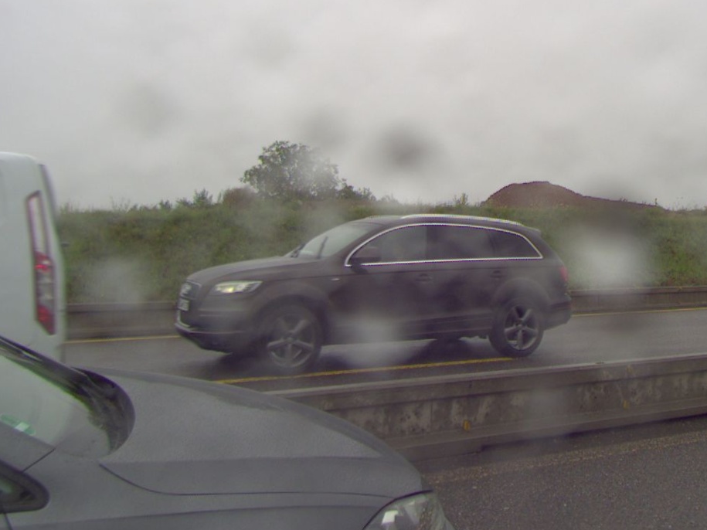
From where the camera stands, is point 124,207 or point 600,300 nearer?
point 124,207

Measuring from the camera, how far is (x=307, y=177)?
75108mm

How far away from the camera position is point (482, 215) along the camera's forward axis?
24.9m

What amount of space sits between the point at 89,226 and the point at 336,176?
68.4 meters

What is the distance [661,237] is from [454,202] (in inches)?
315

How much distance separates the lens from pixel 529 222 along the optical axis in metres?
25.3

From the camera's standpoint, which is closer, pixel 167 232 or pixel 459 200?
pixel 167 232

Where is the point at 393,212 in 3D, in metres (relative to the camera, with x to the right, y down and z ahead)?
(1.30, -1.62, 23.94)

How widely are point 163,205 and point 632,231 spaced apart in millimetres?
24239

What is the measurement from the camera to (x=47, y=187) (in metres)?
5.03

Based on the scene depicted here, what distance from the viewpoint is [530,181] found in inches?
1732

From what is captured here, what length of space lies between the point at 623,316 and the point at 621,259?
12.1 meters

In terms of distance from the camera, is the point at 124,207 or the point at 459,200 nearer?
the point at 124,207

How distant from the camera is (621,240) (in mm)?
25794

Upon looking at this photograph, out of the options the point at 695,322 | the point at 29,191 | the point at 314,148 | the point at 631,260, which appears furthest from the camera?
the point at 314,148

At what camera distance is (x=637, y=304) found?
15.2m

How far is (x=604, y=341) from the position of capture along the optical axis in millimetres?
10065

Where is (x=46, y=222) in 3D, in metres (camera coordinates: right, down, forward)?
(-1.91, -0.26, 5.01)

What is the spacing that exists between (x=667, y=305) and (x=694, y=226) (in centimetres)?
1538

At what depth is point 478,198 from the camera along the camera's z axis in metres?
26.1

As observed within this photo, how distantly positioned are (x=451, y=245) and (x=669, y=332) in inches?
143

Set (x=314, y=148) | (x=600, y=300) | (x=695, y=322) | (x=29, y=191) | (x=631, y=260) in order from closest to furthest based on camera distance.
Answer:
(x=29, y=191)
(x=600, y=300)
(x=695, y=322)
(x=631, y=260)
(x=314, y=148)

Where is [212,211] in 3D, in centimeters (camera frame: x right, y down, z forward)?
(-97, -37, 545)
